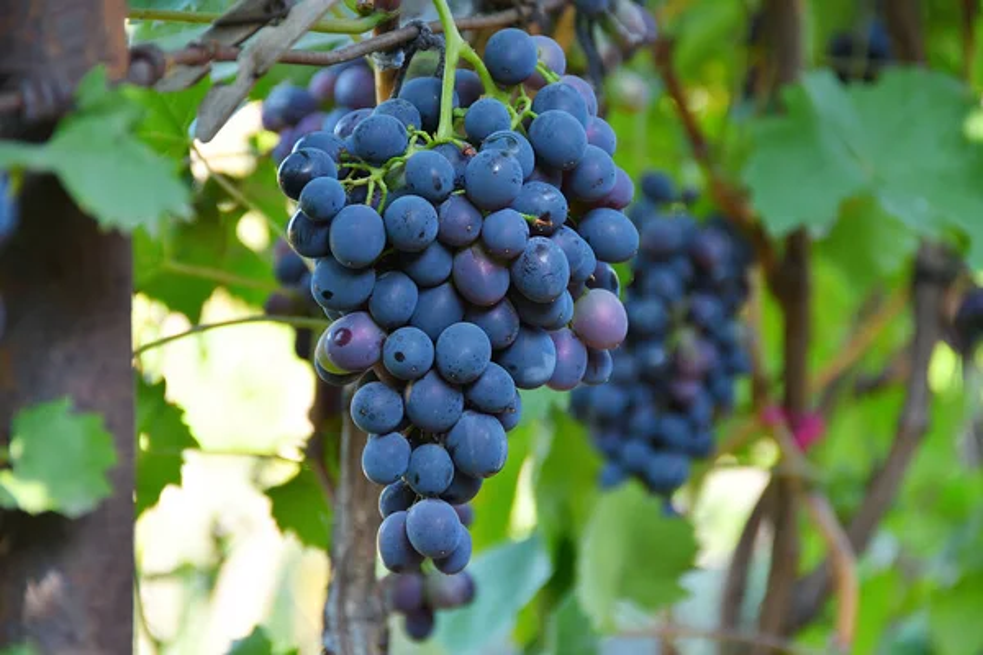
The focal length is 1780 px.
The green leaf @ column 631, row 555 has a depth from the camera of 99.1 centimeters.
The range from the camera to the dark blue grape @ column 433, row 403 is 53.3 centimeters.
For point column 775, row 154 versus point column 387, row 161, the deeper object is point column 775, row 154.
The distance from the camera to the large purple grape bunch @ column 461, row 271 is 53.3 centimeters.
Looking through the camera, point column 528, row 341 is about 54.7 centimeters away.
